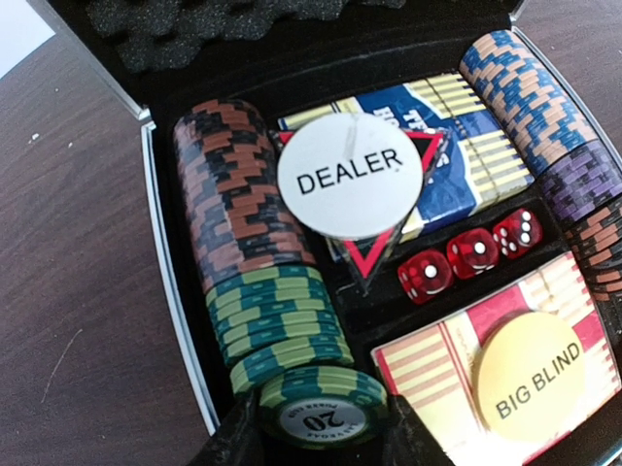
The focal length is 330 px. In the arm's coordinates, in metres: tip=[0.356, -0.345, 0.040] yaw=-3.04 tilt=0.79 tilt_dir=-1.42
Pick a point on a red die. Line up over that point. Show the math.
Red die: pixel (471, 251)
Where the gripper would land: (323, 412)
Error right in the picture ≈ 0.055 m
Error up in the picture ≈ 0.054 m
Picture right, in the arm's axes = (cos(yaw), sin(yaw)) = (cos(-3.04), sin(-3.04)) = (-0.995, -0.101)
Picture up, in the arm's axes = (-sin(yaw), cos(yaw)) = (0.101, -0.995)
Move = error right × picture right + error up × picture up = 0.055 × (-0.995, -0.101) + 0.054 × (0.101, -0.995) = (-0.049, -0.059) m
New position = tip + move = (0.356, -0.345) + (-0.049, -0.059) = (0.307, -0.404) m
Distance to move = √((-0.049)² + (-0.059)²) = 0.077 m
Lined up to begin with (within 0.02 m)? 0.077 ≥ 0.02, so no
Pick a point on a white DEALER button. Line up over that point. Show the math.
White DEALER button: pixel (351, 172)
Where the gripper would land: (323, 412)
Error right in the picture ≈ 0.010 m
Error up in the picture ≈ 0.074 m
Picture right, in the arm's axes = (cos(yaw), sin(yaw)) = (cos(-3.04), sin(-3.04)) = (-0.995, -0.101)
Picture up, in the arm's axes = (-sin(yaw), cos(yaw)) = (0.101, -0.995)
Move = error right × picture right + error up × picture up = 0.010 × (-0.995, -0.101) + 0.074 × (0.101, -0.995) = (-0.002, -0.075) m
New position = tip + move = (0.356, -0.345) + (-0.002, -0.075) = (0.354, -0.420) m
Distance to move = √((-0.002)² + (-0.075)²) = 0.075 m
Lined up to begin with (within 0.02 m)? 0.075 ≥ 0.02, so no
